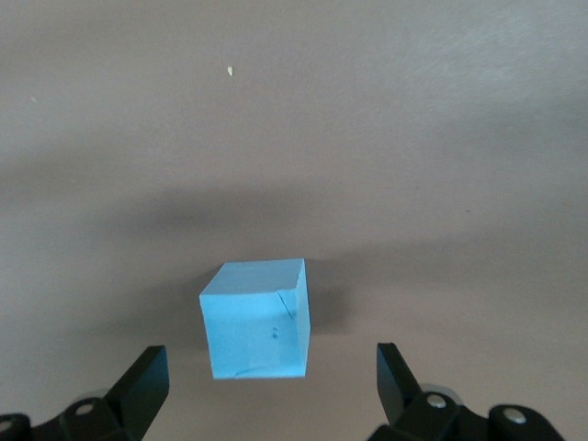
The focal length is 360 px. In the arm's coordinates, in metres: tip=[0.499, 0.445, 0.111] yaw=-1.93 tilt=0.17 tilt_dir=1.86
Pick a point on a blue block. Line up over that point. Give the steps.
Blue block: at (254, 303)
Going straight down, the gripper lands at: (283, 318)
Offset right in the picture ≈ -0.016 m
Offset up in the picture ≈ 0.009 m
Picture right, in the arm's axes = (cos(yaw), sin(yaw)) = (cos(-1.93), sin(-1.93)) = (-0.352, -0.936)
Picture up, in the arm's axes = (-sin(yaw), cos(yaw)) = (0.936, -0.352)
Move = offset right × picture right + offset up × picture up = -0.016 × (-0.352, -0.936) + 0.009 × (0.936, -0.352) = (0.014, 0.012) m
New position = tip + move = (0.499, 0.445) + (0.014, 0.012) = (0.513, 0.457) m
Length of the move = √(0.014² + 0.012²) = 0.018 m
Lined up before moving (within 0.02 m)? 0.018 < 0.02, so yes
